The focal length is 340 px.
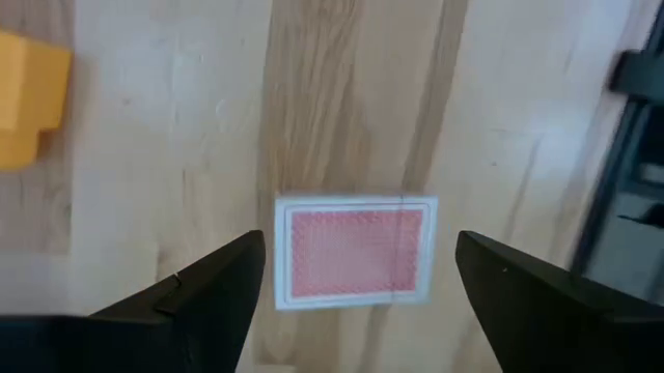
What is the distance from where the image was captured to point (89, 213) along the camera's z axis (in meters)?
0.177

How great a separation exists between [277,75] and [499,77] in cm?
13.5

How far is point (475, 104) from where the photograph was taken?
20.6 centimetres

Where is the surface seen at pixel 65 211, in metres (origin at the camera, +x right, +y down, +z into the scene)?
(-0.141, 0.012, 0.174)

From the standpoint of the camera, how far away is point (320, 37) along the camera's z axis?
17.9 cm

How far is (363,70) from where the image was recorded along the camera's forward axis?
0.188m

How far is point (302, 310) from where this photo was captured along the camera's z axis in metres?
0.216

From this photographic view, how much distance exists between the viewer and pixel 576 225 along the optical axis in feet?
0.801

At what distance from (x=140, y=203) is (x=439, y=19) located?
0.641 ft

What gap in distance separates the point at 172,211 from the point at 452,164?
0.169 metres

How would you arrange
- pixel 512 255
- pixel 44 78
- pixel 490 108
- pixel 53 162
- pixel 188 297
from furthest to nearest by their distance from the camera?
pixel 490 108 → pixel 53 162 → pixel 44 78 → pixel 512 255 → pixel 188 297

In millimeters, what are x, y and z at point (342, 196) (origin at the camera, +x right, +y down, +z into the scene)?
(5, 4, 201)

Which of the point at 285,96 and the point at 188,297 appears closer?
the point at 188,297

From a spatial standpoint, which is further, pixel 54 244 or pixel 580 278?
pixel 54 244

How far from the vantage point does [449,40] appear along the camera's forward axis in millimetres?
194

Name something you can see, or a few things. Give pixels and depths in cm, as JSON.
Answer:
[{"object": "pink-backed card", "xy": [355, 252], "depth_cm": 19.7}]

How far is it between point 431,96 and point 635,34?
0.147m

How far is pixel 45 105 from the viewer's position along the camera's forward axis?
15.0cm
